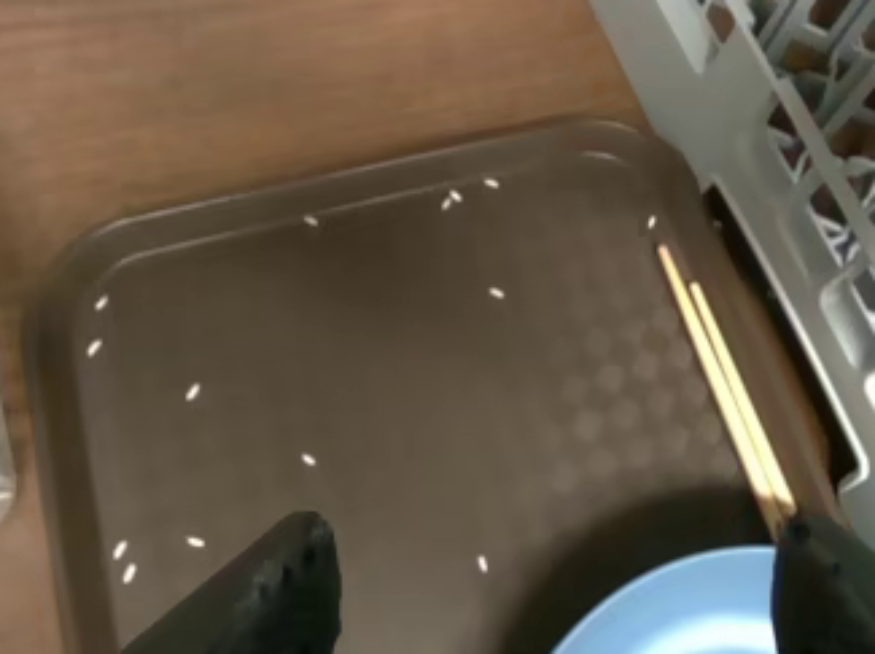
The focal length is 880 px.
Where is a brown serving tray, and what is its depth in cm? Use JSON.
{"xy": [321, 378], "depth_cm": 37.2}
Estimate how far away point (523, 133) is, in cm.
43.8
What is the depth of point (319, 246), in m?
0.40
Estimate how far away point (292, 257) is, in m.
0.39
